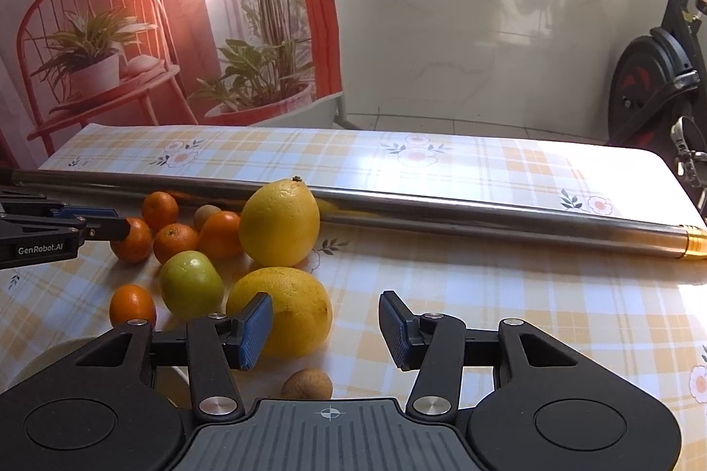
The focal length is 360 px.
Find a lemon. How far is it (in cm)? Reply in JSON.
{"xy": [300, 298], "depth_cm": 18.8}
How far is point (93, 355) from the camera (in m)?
0.07
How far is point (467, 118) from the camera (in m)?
1.30
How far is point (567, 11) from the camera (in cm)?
89.3
